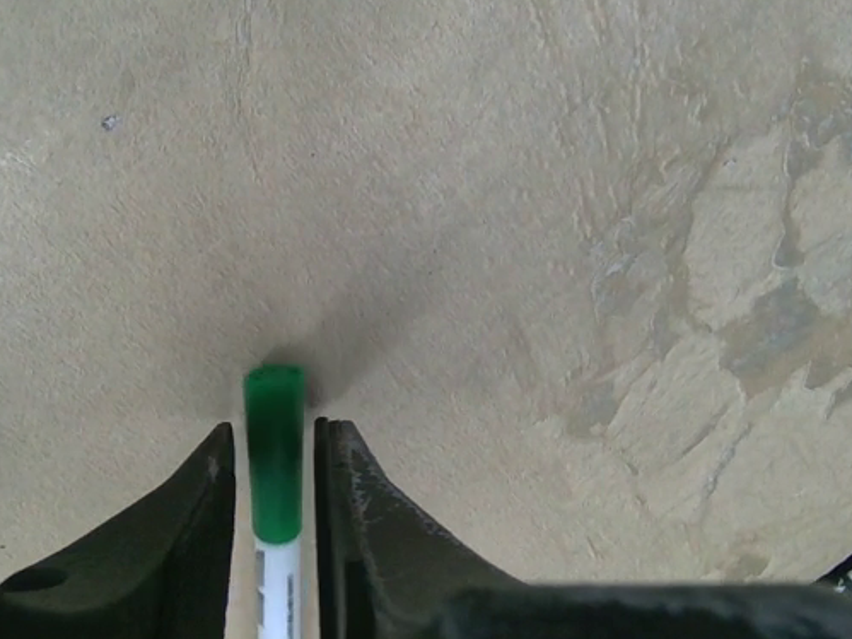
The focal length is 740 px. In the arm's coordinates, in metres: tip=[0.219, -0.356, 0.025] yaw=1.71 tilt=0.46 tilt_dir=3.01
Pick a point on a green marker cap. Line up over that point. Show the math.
Green marker cap: pixel (274, 386)
Where the gripper would land: (289, 434)
Error right in the picture ≈ -0.003 m
Error up in the picture ≈ 0.009 m
Picture right, in the arm's axes = (cos(yaw), sin(yaw)) = (cos(1.71), sin(1.71)) = (-0.139, 0.990)
Picture up, in the arm's axes = (-sin(yaw), cos(yaw)) = (-0.990, -0.139)
Move = error right · picture right + error up · picture up = -0.003 · (-0.139, 0.990) + 0.009 · (-0.990, -0.139) = (-0.008, -0.004) m
Goal = tip + move = (0.219, -0.356) + (-0.008, -0.004) = (0.211, -0.360) m
Length of the move = √((-0.008)² + (-0.004)²) = 0.009 m
Lined up before moving (within 0.02 m)? 0.009 < 0.02, so yes
